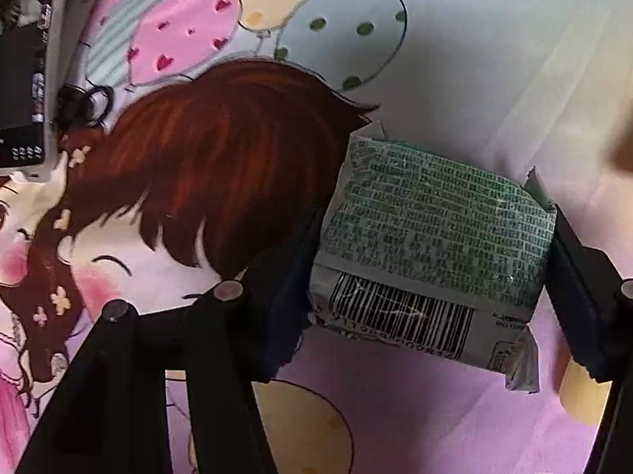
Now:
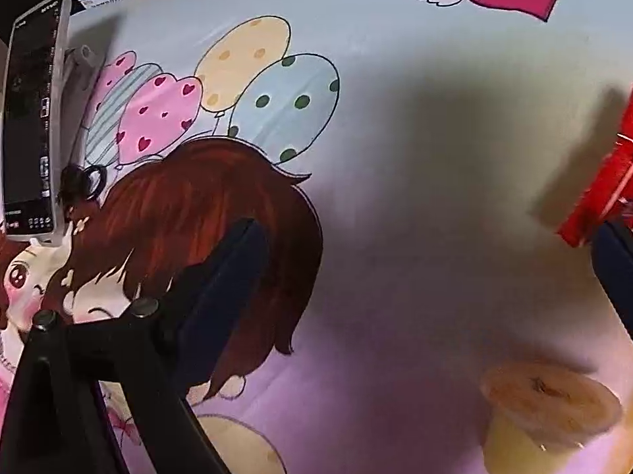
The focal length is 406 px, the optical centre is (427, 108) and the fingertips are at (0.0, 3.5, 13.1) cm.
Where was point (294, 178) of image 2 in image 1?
[361, 107]
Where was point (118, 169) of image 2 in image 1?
[129, 91]
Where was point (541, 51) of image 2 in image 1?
[602, 12]
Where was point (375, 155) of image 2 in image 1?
[449, 92]
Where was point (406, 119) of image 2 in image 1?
[479, 59]
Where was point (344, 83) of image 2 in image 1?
[412, 15]
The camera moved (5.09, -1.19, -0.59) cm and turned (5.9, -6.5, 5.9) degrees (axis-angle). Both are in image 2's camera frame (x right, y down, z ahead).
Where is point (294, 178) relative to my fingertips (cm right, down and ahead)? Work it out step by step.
Match in image 1: (361, 107)
Lens distortion: small
Without the rotation = (361, 107) rotated by (-5.9, 6.5, -5.9) degrees = (410, 153)
Disparity in x = 410 - 294 = 116 px
Pixels from centre = 410 - 427 = -17 px
Depth = (focal length * move right - pixels from centre * move ahead) / disparity = (406 * 5.09 - (-17) * (-0.59)) / 116 = (2066.54 - 10.03) / 116 = 2056.51 / 116 = 17.7 cm
Right of the camera ~ -6.1 cm
Down from the camera ~ 3.2 cm
Offset = (right, down, depth) - fingertips = (-6.1, 3.2, 17.7) - (0.0, 3.5, 13.1) = (-6.1, -0.3, 4.6) cm
Between the fingers? no
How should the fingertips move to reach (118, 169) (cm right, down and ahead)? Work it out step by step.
Match in image 1: (129, 91)
Lens distortion: too large to triangulate
Estimated depth ~ 18.2 cm
Right of the camera ~ -17.8 cm
Down from the camera ~ 3.5 cm
Offset = (right, down, depth) - fingertips = (-17.8, 3.5, 18.2) - (0.0, 3.5, 13.1) = (-17.8, 0.0, 5.1) cm
Between the fingers? no
